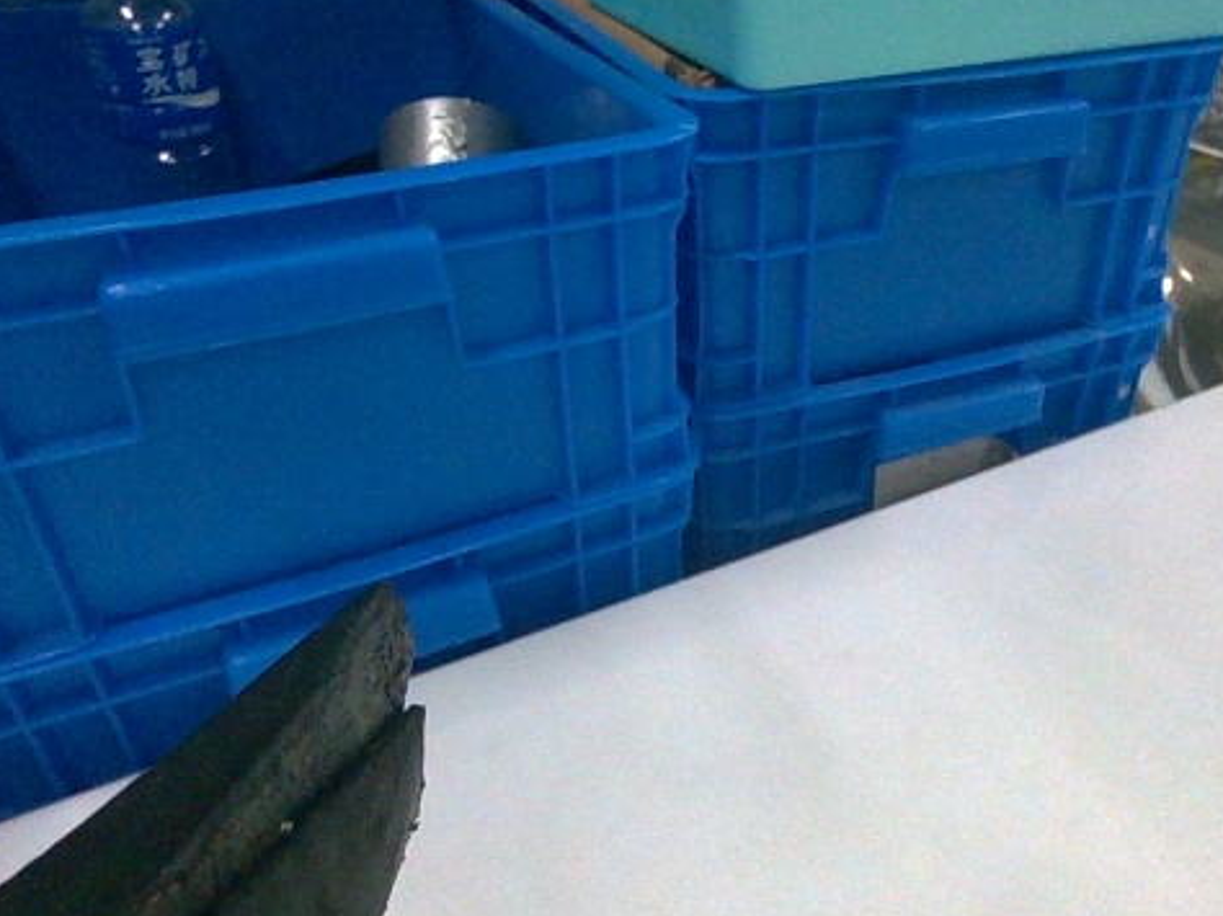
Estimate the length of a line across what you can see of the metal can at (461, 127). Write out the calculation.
Physical size ≈ 6.8 cm
Edge pixels: (382, 138), (512, 121)
Apparent size = √((512 - 382)² + (138 - 121)²) = 131 px
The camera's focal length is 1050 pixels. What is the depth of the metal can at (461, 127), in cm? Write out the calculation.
Depth = focal length × physical size / apparent size = 1050 × 6.8 / 131 = 54.5 cm
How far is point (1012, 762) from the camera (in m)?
0.395
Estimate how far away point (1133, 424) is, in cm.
60.7
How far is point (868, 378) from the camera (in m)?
0.541
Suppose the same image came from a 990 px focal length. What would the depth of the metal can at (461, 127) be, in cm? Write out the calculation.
Depth = focal length × physical size / apparent size = 990 × 6.8 / 131 = 51.4 cm
